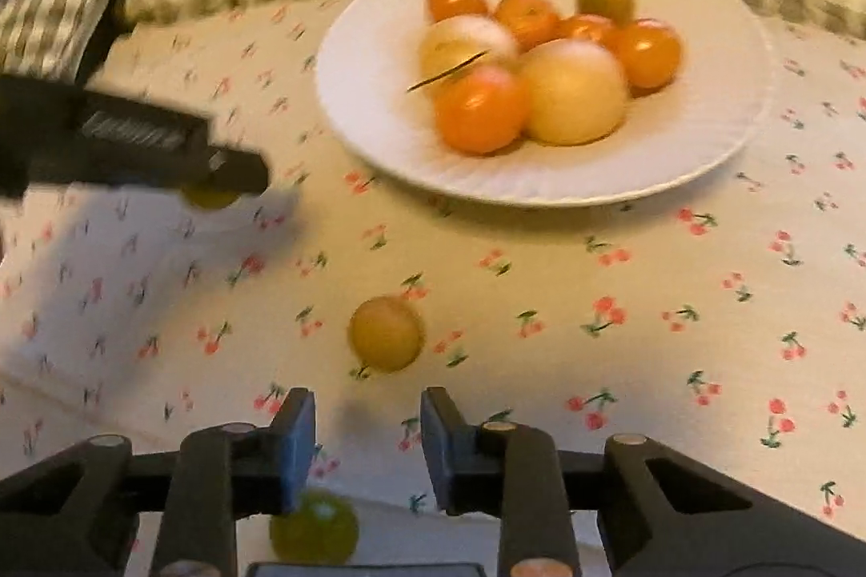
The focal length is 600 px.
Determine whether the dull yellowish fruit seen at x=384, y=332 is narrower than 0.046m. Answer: yes
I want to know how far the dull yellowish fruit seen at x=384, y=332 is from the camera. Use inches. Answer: The depth is 8.0in.
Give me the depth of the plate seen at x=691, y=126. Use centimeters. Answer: Roughly 20.9cm from the viewpoint.
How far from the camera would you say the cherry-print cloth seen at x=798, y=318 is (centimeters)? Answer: The depth is 18.3cm.
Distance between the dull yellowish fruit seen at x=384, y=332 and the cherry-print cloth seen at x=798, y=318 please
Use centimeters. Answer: Around 16.0cm.
